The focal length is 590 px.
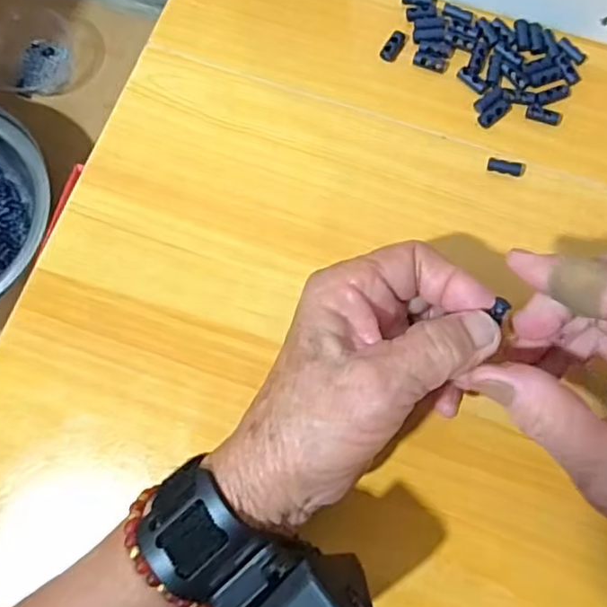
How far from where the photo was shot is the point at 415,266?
256mm

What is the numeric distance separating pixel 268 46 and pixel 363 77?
6.1cm

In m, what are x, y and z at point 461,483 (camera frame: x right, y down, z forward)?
(0.079, 0.087, 0.298)

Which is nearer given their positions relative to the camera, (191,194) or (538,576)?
(538,576)

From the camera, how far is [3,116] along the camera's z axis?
805mm

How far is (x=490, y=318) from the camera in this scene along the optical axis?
0.236m

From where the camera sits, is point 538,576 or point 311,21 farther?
point 311,21

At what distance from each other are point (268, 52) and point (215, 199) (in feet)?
0.318

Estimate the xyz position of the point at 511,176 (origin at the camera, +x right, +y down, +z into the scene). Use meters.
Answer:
(0.116, -0.071, 0.312)

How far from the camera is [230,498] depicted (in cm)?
24.1

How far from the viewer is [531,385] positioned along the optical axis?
22.3 cm

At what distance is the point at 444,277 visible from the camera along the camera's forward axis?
0.826 feet

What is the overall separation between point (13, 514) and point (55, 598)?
78 mm

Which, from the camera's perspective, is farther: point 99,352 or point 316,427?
point 99,352

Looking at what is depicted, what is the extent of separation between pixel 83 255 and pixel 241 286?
86mm

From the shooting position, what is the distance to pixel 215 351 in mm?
323

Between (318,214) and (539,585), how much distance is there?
21.1cm

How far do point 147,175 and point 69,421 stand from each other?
133 mm

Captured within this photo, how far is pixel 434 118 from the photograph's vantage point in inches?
12.73

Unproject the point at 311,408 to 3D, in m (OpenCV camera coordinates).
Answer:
(0.004, 0.038, 0.230)

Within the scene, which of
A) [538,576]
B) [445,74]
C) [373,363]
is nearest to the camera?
[373,363]

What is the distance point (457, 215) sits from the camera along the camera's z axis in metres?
0.313

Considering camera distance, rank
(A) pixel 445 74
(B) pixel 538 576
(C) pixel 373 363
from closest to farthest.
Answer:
(C) pixel 373 363
(B) pixel 538 576
(A) pixel 445 74
